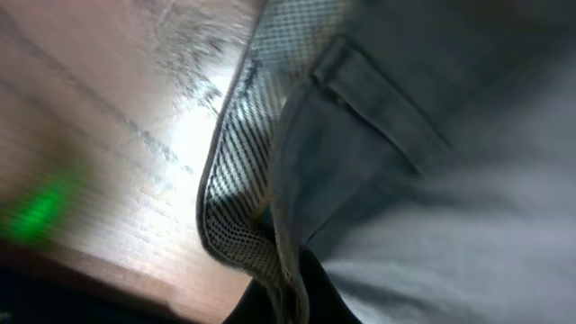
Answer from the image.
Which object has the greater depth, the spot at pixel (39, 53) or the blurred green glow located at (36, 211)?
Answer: blurred green glow located at (36, 211)
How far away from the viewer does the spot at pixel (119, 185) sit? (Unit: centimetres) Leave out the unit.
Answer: 11.9
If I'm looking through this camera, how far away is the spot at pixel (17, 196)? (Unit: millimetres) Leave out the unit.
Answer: 125
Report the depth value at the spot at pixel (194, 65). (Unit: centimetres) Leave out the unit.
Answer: 8.6
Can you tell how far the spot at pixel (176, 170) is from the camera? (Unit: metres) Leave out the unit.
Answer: 0.113
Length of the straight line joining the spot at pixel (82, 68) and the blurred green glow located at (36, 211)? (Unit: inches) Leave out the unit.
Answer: 3.3
